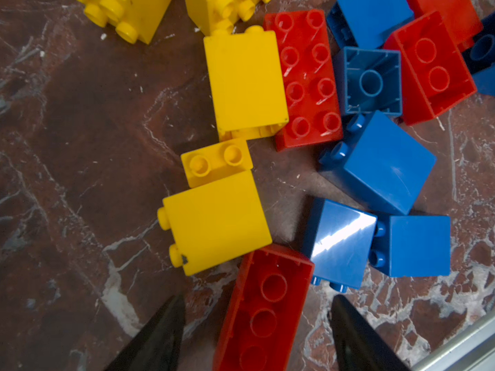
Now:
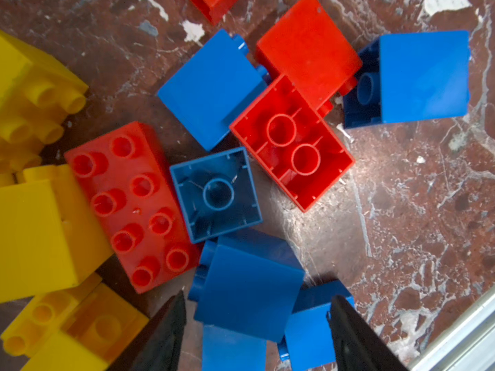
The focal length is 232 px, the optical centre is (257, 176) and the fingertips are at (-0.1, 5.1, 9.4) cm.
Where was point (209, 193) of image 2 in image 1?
[364, 79]
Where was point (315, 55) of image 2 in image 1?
[451, 10]
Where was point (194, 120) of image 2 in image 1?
[358, 26]
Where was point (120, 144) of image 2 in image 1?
[314, 16]
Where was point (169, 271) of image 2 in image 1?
[322, 130]
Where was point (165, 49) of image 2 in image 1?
out of view
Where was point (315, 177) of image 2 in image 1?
[443, 95]
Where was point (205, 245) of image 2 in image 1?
[355, 117]
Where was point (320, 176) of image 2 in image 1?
[445, 97]
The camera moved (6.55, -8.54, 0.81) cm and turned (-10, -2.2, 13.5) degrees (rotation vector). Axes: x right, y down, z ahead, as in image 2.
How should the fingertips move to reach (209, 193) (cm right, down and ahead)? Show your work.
In image 1: (364, 79)
Lens distortion: small
With the camera's turn undone = (364, 79) rotated by (10, 2.2, -13.5) degrees = (353, -2)
Parallax in y = -2 - 193 = -195 px
Pixels from centre = -2 - 176 = -178 px
Depth = (focal length * move down - pixels from centre * move ahead) / parallax = (232 * (-8.54) - (-178) * 0.81) / (-195) = (-1981.28 - (-144.18)) / (-195) = -1837.1 / (-195) = 9.4 cm
Right of the camera = (x - centre x) * depth / focal length = (209 - 257) * 9.4 / 232 = -1.9 cm
Down from the camera = (y - centre y) * depth / focal length = (193 - 176) * 9.4 / 232 = 0.7 cm
From the fingertips = (right, down, depth) - fingertips = (-1.9, 0.7, 9.4) - (-0.1, 5.1, 9.4) = (-1.8, -4.4, 0.0) cm
Would the fingertips close on that exact spot? no
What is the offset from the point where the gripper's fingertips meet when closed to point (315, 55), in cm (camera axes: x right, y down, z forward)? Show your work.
In image 1: (451, 10)
Lens distortion: small
With the camera's turn undone = (451, 10) rotated by (10, 2.2, -13.5) degrees = (445, -123)
Parallax in y = -123 - 55 = -178 px
Pixels from centre = -123 - 176 = -299 px
Depth = (focal length * move down - pixels from centre * move ahead) / parallax = (232 * (-8.54) - (-299) * 0.81) / (-178) = (-1981.28 - (-242.19)) / (-178) = -1739.09 / (-178) = 9.8 cm
Right of the camera ≈ 2.5 cm
Down from the camera ≈ -4.8 cm
From the fingertips = (right, down, depth) - fingertips = (2.5, -4.8, 9.8) - (-0.1, 5.1, 9.4) = (2.6, -9.9, 0.4) cm
Would the fingertips close on that exact spot? no
